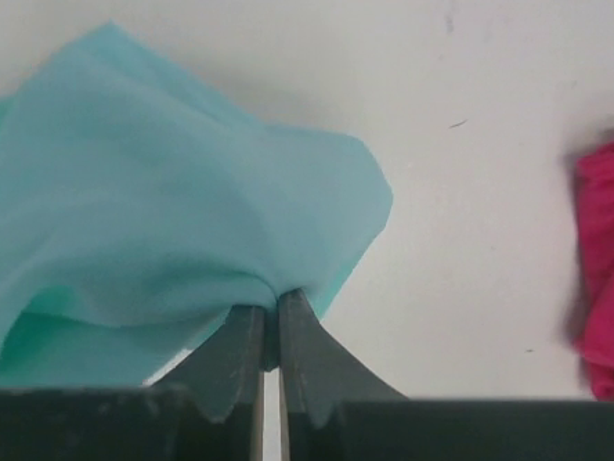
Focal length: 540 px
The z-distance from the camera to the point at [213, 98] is 0.318 meters.
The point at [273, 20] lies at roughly 0.338 meters from the camera.
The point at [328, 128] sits 0.352 meters from the camera.
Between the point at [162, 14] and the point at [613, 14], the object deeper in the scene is the point at [613, 14].
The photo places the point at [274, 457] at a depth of 0.357 meters.
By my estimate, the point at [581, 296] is 0.412 meters from the camera.
